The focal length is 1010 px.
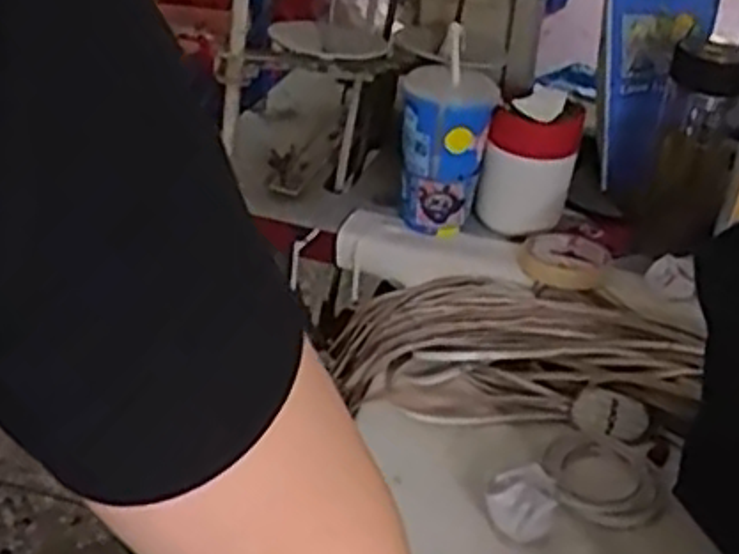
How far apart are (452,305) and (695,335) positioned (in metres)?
0.223

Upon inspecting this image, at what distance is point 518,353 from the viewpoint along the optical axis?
0.897 m

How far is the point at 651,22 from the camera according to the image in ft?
3.515

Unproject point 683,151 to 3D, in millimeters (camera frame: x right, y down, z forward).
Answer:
(320, -128, 1020)

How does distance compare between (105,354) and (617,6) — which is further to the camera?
(617,6)

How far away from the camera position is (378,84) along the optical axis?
1221mm

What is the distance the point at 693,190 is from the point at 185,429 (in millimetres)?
851

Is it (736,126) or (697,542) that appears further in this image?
(736,126)

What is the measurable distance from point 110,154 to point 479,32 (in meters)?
0.983

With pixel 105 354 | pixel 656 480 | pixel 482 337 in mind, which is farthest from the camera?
pixel 482 337

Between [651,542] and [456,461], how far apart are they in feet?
0.550

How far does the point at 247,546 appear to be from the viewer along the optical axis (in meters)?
0.309

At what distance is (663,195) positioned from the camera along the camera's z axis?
1.081 m

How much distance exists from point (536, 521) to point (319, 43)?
0.575 metres

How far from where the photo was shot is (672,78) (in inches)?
39.47

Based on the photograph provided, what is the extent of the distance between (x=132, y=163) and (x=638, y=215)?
94.0cm

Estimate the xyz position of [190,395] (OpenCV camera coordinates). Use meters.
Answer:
(-0.050, 0.033, 0.286)

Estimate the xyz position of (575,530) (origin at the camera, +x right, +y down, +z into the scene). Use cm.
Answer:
(15.8, 19.5, 77.4)

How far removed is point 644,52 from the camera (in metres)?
1.070

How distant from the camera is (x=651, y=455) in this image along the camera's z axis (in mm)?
871

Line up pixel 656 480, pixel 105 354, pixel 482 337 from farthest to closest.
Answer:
pixel 482 337
pixel 656 480
pixel 105 354

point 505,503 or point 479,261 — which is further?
point 479,261

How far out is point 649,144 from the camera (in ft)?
3.524
